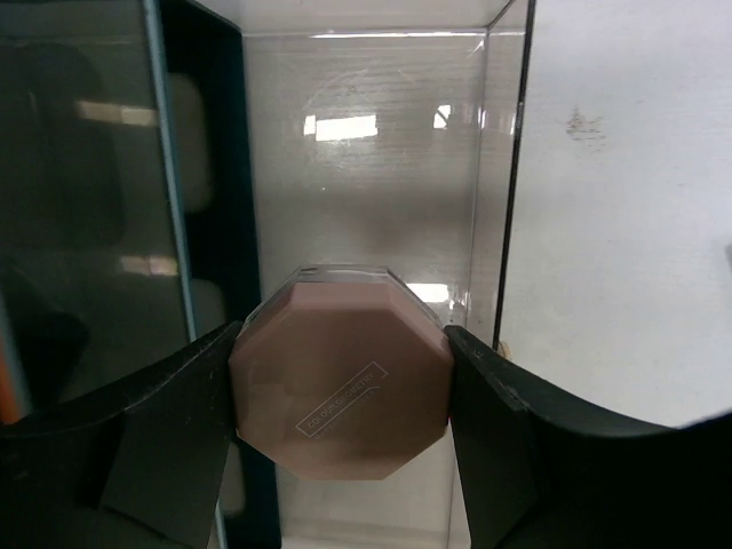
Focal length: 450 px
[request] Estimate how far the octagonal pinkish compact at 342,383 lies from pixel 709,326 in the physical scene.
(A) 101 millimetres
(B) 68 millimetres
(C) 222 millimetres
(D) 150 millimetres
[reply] C
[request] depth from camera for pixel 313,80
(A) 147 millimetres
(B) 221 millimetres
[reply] B
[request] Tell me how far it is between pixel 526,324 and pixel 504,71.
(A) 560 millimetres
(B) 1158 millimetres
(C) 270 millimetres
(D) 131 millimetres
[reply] D
